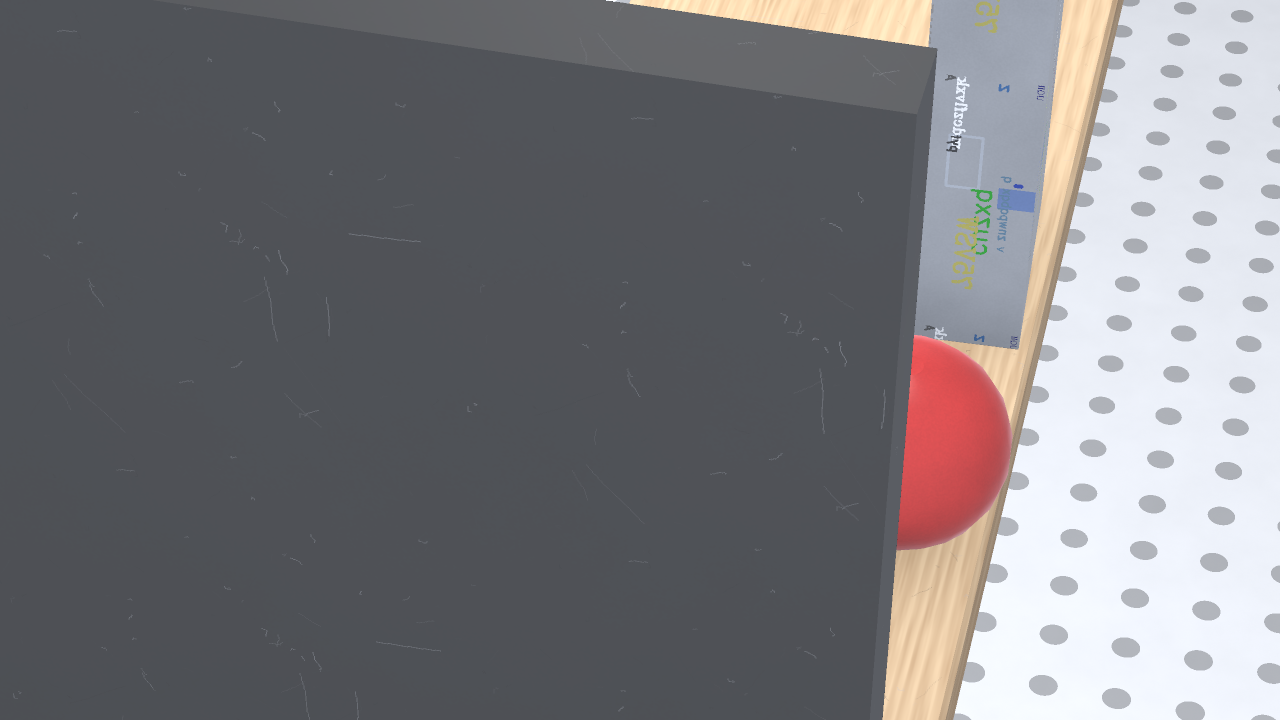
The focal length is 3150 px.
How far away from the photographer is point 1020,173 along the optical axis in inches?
42.07

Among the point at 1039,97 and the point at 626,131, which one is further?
the point at 1039,97

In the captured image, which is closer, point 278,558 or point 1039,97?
point 278,558

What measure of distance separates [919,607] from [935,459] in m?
0.054

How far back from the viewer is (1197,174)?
8.469 feet

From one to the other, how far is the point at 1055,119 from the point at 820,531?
655 millimetres

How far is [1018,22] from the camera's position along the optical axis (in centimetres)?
103.0

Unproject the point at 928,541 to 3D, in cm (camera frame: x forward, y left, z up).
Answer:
(101.5, -9.3, -5.8)

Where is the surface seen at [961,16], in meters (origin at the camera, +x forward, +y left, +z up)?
(1.033, -0.105, 0.112)

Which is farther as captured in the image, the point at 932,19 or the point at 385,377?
the point at 932,19

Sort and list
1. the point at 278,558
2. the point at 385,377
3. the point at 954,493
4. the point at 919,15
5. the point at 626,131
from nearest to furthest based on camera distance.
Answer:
the point at 626,131, the point at 385,377, the point at 278,558, the point at 954,493, the point at 919,15

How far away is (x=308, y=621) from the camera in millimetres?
646

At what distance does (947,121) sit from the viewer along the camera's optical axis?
41.75 inches

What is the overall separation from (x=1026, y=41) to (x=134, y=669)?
1.529 ft

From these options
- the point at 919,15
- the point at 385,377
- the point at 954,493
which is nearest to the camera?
the point at 385,377

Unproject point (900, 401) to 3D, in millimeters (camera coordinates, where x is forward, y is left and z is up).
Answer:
(581, -48, -8)

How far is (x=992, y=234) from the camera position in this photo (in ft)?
3.567

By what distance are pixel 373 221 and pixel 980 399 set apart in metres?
0.464

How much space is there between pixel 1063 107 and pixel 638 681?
641 mm

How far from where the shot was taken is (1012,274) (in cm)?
109.7

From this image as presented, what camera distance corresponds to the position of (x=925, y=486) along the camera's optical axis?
998 millimetres

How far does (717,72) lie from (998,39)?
51.2cm

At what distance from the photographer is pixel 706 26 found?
1.799 ft
